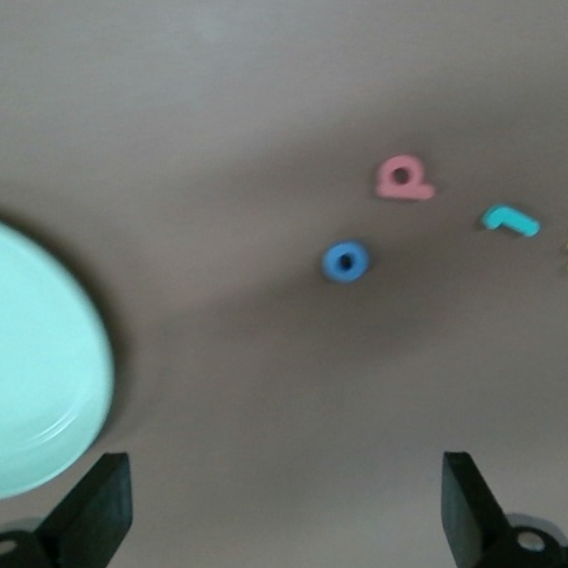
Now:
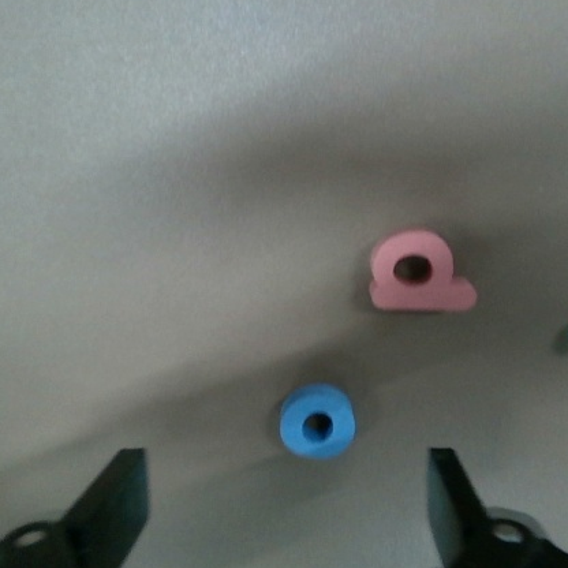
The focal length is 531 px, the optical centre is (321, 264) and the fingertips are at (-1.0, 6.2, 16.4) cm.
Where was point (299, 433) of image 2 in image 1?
[334, 268]
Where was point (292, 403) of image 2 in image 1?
[331, 249]
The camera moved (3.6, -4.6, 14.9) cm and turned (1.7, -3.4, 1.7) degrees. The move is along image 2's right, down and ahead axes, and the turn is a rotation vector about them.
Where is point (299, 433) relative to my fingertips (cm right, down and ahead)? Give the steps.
Same point in image 1: (334, 268)
Lens distortion: small
Corrected for the turn = (334, 268) rotated by (-1.7, 3.4, -1.7) degrees = (366, 283)
Shift in y = 283 - 433 = -150 px
Pixels from centre = 283 - 264 = 19 px
Depth = (focal length * move down - pixels from centre * move ahead) / shift = (531 * (-4.6) - 19 * 14.9) / (-150) = (-2442.6 - 283.1) / (-150) = -2725.7 / (-150) = 18.2 cm
Right of the camera = (x - centre x) * depth / focal length = (299 - 321) * 18.2 / 531 = -0.8 cm
Down from the camera = (y - centre y) * depth / focal length = (433 - 264) * 18.2 / 531 = 5.8 cm
Offset = (right, down, depth) - fingertips = (-0.8, 5.8, 18.2) - (-1.0, 6.2, 16.4) = (0.2, -0.4, 1.8) cm
Would the fingertips close on that exact spot? no
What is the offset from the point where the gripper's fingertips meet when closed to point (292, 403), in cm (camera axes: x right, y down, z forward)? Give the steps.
Same point in image 1: (331, 249)
Lens distortion: small
Corrected for the turn = (331, 249) rotated by (-1.7, 3.4, -1.7) degrees = (362, 264)
Shift in y = 264 - 403 = -139 px
Pixels from centre = 264 - 264 = 0 px
Depth = (focal length * move down - pixels from centre * move ahead) / shift = (531 * (-4.6) - 0 * 14.9) / (-139) = (-2442.6 - 0) / (-139) = -2442.6 / (-139) = 17.6 cm
Right of the camera = (x - centre x) * depth / focal length = (292 - 321) * 17.6 / 531 = -1.0 cm
Down from the camera = (y - centre y) * depth / focal length = (403 - 264) * 17.6 / 531 = 4.6 cm
Offset = (right, down, depth) - fingertips = (-1.0, 4.6, 17.6) - (-1.0, 6.2, 16.4) = (0.0, -1.6, 1.2) cm
Would the fingertips close on that exact spot? maybe
